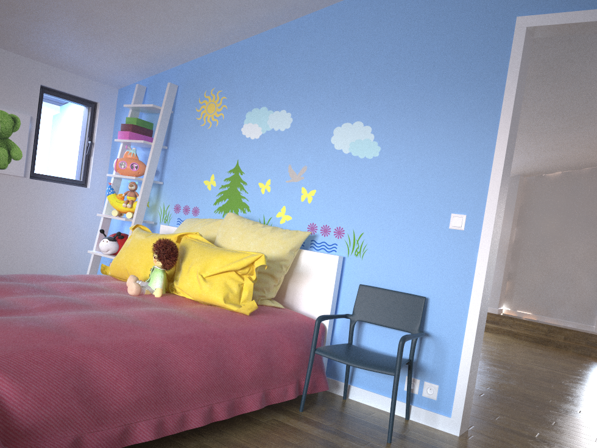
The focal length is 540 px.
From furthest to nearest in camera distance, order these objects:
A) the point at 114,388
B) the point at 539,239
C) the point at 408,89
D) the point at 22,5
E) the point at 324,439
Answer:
1. the point at 539,239
2. the point at 22,5
3. the point at 408,89
4. the point at 324,439
5. the point at 114,388

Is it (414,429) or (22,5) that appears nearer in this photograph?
(414,429)

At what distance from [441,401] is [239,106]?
2.30m

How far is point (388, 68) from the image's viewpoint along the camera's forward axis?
10.3 feet

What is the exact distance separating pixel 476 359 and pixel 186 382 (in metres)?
1.52

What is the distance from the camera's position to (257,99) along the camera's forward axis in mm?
3668

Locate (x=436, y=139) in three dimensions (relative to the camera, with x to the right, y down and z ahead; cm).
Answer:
(74, -45, 292)

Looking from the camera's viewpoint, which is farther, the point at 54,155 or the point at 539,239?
the point at 539,239

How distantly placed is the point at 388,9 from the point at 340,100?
565 millimetres

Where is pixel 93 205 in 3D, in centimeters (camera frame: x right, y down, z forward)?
(-168, -15, 446)

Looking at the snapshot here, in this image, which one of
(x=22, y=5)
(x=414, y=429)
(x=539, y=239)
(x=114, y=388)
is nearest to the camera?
(x=114, y=388)

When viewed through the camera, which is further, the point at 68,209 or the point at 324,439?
the point at 68,209

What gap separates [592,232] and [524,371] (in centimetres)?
344

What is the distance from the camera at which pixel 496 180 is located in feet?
8.90

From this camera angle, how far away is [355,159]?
3196 mm

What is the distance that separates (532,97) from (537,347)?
4006mm

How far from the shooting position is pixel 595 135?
651 centimetres

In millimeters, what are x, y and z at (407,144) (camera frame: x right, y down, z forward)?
(603, -437, 3016)

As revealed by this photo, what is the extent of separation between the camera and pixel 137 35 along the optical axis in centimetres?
367

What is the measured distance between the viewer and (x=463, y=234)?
279cm

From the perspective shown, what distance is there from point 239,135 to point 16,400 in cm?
246

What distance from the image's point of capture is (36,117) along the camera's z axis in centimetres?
406

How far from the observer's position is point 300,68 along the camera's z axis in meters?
3.49
